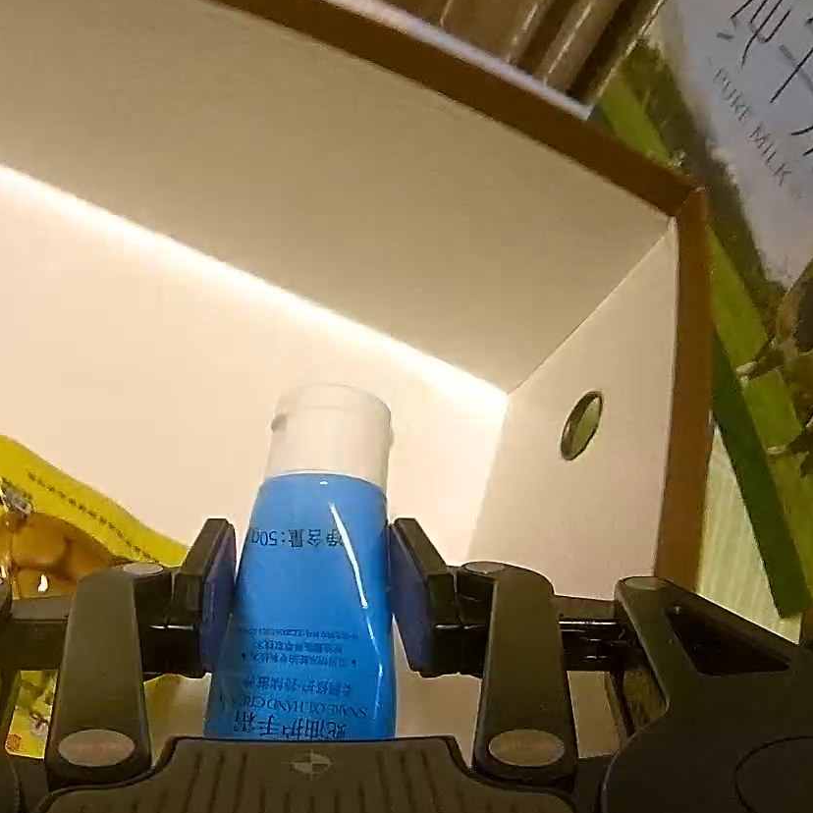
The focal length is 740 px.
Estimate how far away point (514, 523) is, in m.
0.207
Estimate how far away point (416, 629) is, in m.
0.103
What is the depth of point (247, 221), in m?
0.238
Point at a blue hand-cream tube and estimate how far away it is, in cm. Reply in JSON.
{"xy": [309, 649], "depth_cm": 11.5}
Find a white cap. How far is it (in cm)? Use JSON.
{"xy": [325, 427], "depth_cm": 14.3}
